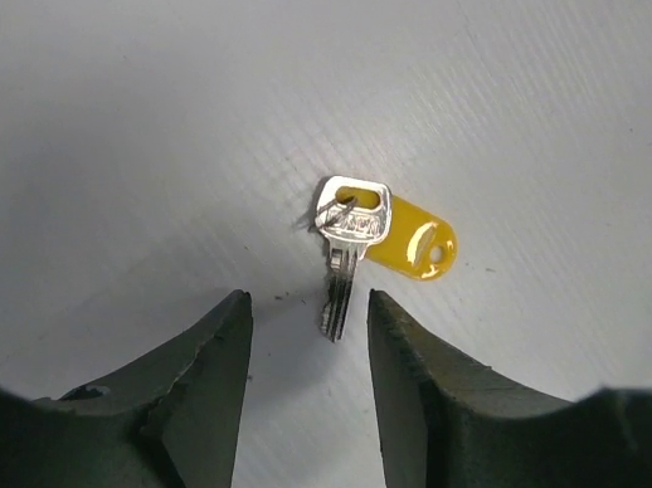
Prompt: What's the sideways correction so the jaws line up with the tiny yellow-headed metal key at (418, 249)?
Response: Right 1.4 inches.

